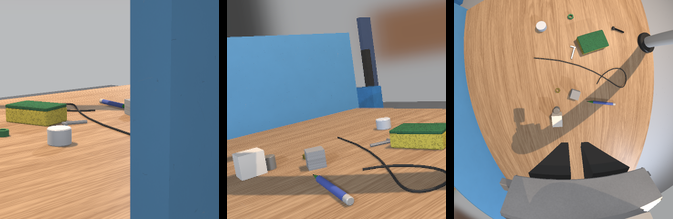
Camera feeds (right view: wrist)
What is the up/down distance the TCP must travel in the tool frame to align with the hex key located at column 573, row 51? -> 13.7 cm up
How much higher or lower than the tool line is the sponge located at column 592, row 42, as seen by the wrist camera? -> 16.9 cm up
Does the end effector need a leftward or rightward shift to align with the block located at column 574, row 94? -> right
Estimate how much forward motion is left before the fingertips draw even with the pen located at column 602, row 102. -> 30.0 cm
